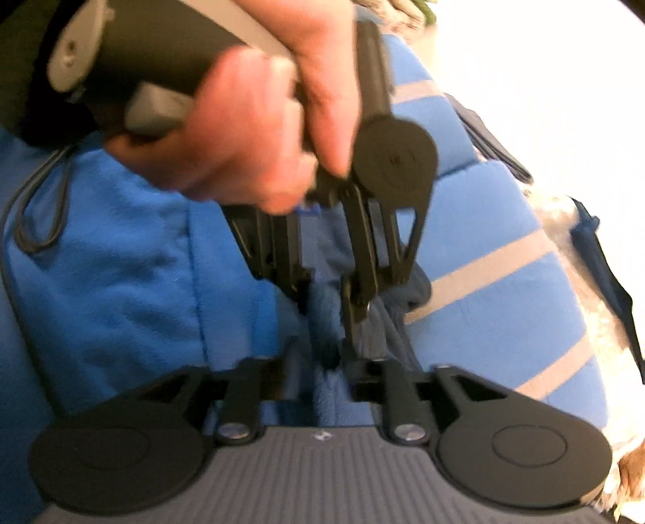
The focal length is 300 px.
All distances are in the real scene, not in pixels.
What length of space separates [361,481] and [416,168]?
0.389 ft

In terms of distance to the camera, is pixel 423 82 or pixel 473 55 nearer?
pixel 423 82

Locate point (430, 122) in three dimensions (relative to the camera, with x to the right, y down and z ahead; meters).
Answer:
(0.189, -0.267, 0.453)

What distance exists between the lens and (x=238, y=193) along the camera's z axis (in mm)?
96

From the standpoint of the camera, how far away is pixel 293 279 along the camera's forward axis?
0.172 metres

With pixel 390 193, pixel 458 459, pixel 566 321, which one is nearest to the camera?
pixel 458 459

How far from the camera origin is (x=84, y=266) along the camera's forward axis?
15.2 centimetres

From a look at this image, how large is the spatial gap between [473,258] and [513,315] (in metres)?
0.096

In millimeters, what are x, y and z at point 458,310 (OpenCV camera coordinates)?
(175, 47, 357)

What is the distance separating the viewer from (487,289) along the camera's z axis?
1.148 feet

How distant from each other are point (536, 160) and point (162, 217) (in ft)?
2.627

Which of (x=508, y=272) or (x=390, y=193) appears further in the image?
(x=508, y=272)

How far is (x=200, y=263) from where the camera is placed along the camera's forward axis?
0.704ft

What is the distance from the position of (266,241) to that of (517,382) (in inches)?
13.37

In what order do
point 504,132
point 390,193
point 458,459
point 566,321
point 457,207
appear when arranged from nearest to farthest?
point 458,459 → point 390,193 → point 566,321 → point 457,207 → point 504,132

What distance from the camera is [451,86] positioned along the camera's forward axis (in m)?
0.719

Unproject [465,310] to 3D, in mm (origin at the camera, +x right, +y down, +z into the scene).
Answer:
(183, 46, 353)

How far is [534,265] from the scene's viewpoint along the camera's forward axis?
336 mm

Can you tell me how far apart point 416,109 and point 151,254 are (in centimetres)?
48.8

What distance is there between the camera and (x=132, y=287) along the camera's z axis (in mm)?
168

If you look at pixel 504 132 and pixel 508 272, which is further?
pixel 504 132

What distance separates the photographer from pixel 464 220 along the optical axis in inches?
15.59

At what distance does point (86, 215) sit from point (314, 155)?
174mm
